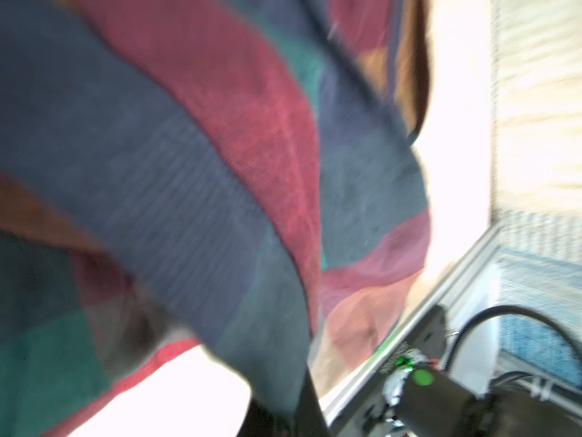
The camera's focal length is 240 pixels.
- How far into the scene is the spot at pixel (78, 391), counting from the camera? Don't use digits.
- Three inches.
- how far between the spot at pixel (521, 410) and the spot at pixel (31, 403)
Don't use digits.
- Eleven inches.
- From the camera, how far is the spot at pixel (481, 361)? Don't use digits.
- Seventeen inches.
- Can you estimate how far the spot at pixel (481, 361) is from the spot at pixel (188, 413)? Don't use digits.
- Twenty inches.
